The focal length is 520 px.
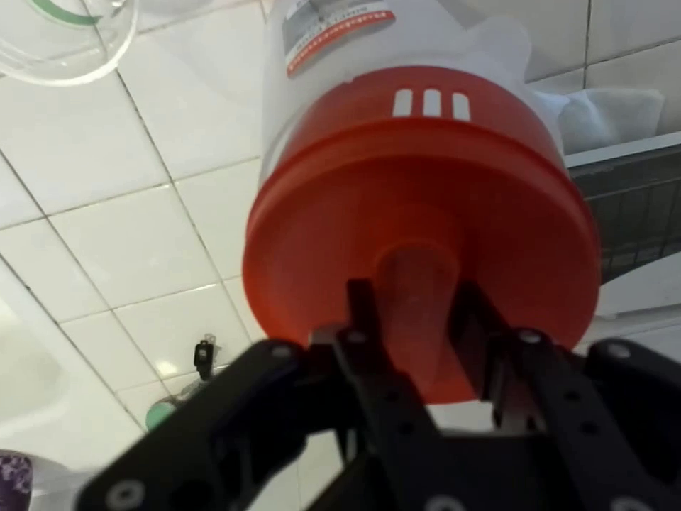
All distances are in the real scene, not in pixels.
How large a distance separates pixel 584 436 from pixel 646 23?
0.407 meters

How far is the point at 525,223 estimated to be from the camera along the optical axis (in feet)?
0.519

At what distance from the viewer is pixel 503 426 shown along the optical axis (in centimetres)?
12.5

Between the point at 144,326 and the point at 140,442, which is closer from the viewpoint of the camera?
the point at 140,442

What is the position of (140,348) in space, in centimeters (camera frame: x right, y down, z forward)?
(-20.6, 9.6, 52.8)

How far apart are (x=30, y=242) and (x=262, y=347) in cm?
40.5

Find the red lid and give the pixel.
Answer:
[326, 213]

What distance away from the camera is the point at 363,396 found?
9.7cm

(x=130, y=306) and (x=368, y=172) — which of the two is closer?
(x=368, y=172)

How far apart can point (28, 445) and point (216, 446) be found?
0.646 m

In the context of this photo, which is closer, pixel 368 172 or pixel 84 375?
pixel 368 172

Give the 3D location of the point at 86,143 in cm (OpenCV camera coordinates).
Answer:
(-19.4, -8.6, 39.1)

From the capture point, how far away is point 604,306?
28.0 centimetres

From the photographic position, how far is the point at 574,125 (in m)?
0.419

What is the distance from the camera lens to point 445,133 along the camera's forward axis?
0.150 metres

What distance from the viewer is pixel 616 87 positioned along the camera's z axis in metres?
0.418

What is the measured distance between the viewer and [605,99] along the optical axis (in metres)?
0.416

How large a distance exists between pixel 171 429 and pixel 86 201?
381 millimetres
